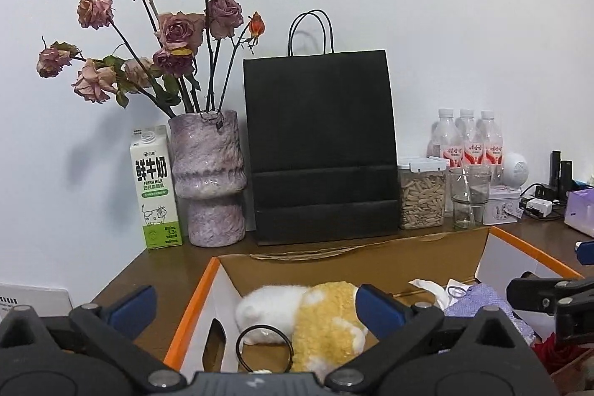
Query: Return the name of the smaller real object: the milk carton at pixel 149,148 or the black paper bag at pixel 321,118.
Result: the milk carton
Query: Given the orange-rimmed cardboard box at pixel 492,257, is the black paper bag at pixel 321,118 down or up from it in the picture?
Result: up
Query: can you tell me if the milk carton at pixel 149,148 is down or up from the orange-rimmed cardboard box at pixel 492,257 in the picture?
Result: up
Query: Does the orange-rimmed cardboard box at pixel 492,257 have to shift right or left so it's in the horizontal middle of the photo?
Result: left
